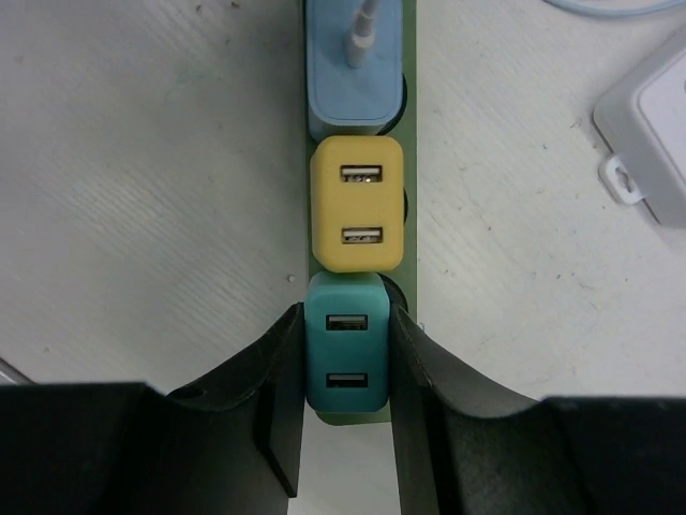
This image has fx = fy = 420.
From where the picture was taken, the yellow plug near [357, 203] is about 0.124m away.
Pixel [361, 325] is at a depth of 0.119m.
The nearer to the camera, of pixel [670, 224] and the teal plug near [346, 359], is the teal plug near [346, 359].
